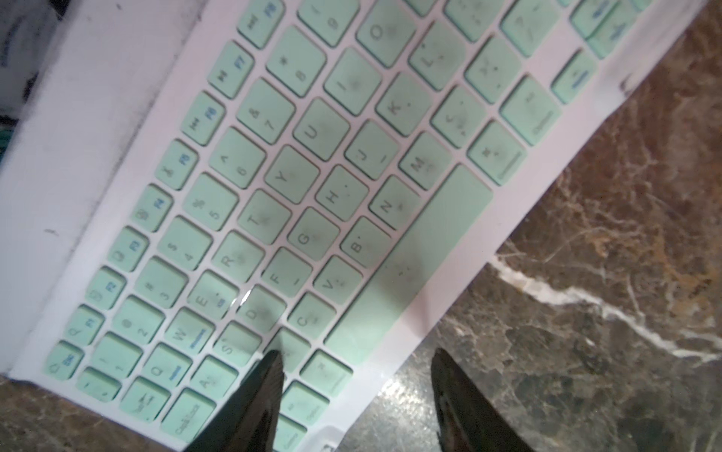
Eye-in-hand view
Left or right: which way must the jaws travel to line up with the mint-green keypad at (402,107)?
=> Right.
If the gripper moves 2 centimetres in the direction it points, is it still short of the mint-green keypad at (402,107), or not? Yes or no?
=> Yes.
To aim the TCP right at the mint-green keypad at (402,107), is that up or down in the image?
=> Up.
